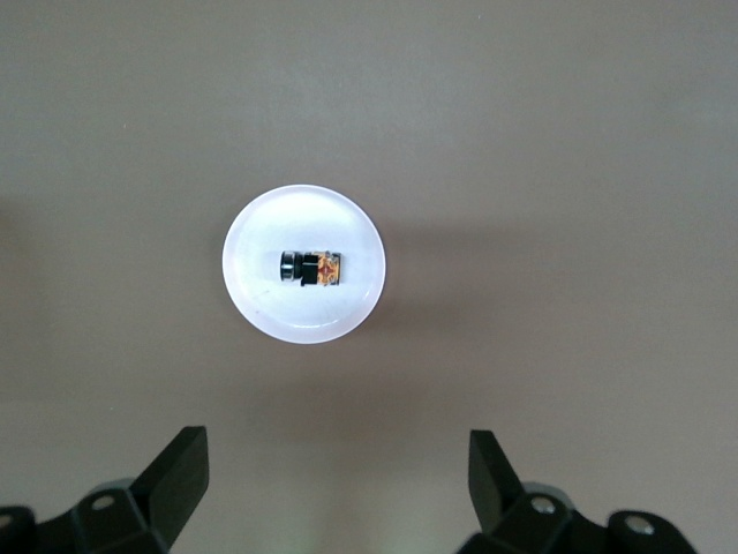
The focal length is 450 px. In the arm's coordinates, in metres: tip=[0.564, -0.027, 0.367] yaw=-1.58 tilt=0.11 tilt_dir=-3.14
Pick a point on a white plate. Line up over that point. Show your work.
White plate: pixel (301, 218)
Spot straight below the gripper: (358, 261)
Offset right in the picture: about -0.064 m
Offset up in the picture: about 0.050 m
Picture right, in the arm's axes = (cos(yaw), sin(yaw)) = (cos(-1.58), sin(-1.58)) = (-0.009, -1.000)
Picture up, in the arm's axes = (-sin(yaw), cos(yaw)) = (1.000, -0.009)
Move = offset right * picture right + offset up * picture up = -0.064 * (-0.009, -1.000) + 0.050 * (1.000, -0.009) = (0.051, 0.064) m
New position = tip + move = (0.564, -0.027) + (0.051, 0.064) = (0.615, 0.037) m
Length of the move = sqrt(0.051^2 + 0.064^2) = 0.082 m
Lined up already (within 0.02 m)? 0.082 >= 0.02, so no
